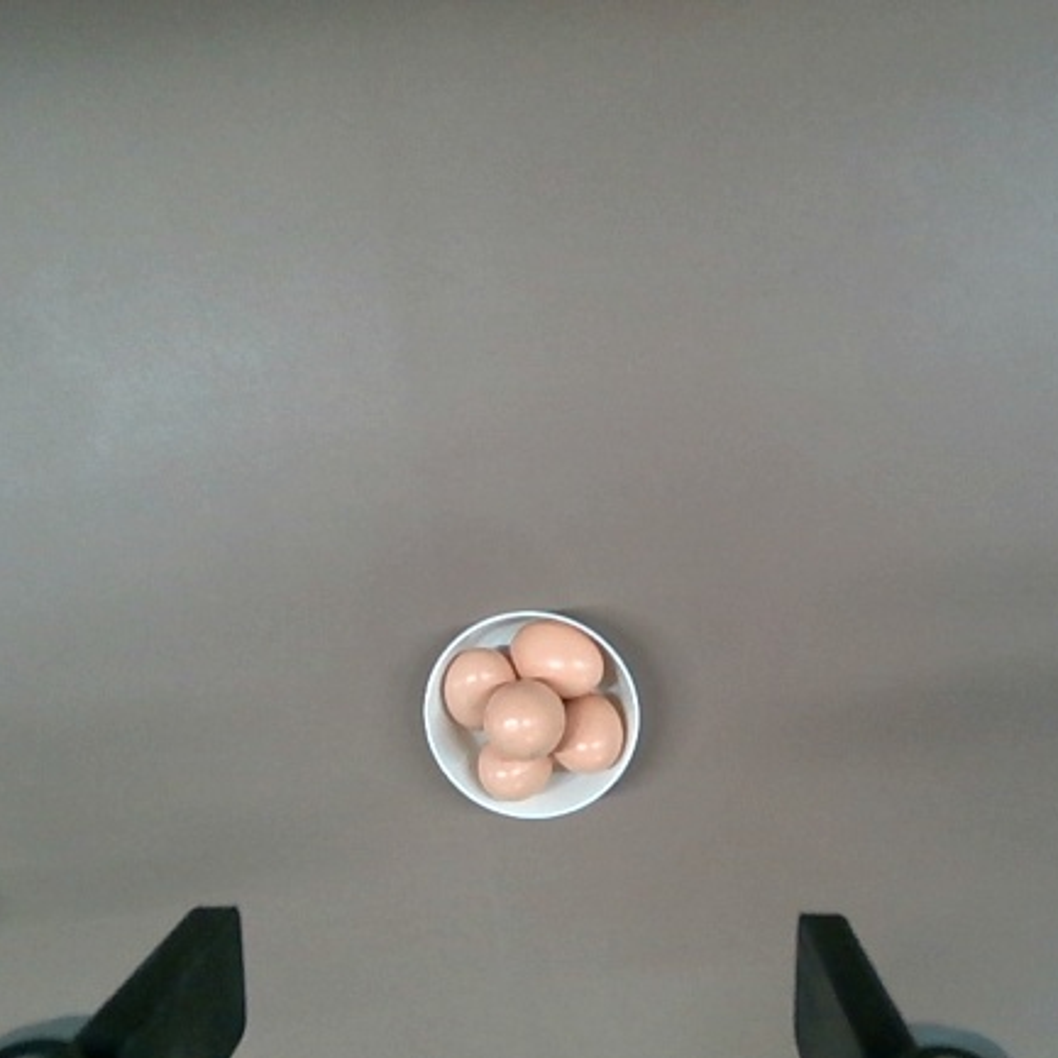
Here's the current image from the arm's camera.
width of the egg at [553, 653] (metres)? ~0.03 metres
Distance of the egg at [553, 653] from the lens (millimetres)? ~516 millimetres
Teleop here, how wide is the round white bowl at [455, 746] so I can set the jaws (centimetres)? ~12 centimetres
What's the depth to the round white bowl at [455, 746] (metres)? ~0.54 metres
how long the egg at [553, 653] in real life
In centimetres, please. ~5 centimetres
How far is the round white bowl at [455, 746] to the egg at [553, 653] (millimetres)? ~81 millimetres
